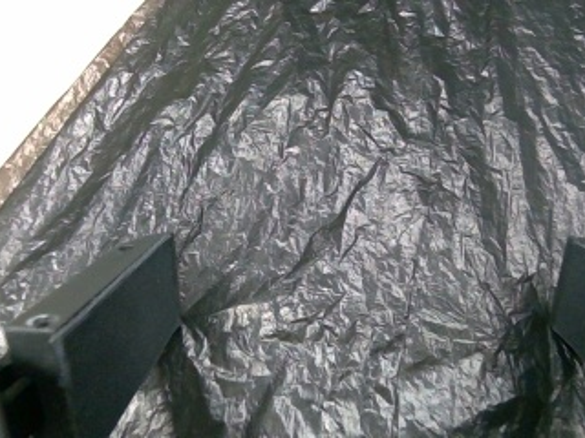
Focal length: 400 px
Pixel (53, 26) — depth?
The depth is 14.6 cm.
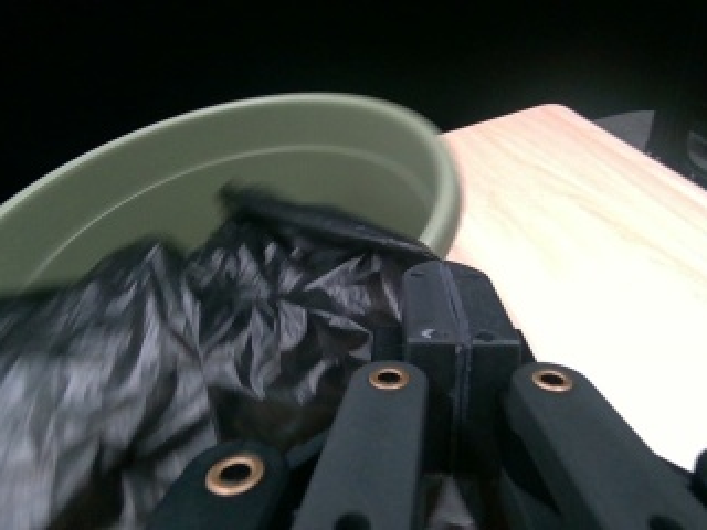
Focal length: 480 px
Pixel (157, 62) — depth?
The depth is 103.5 cm.
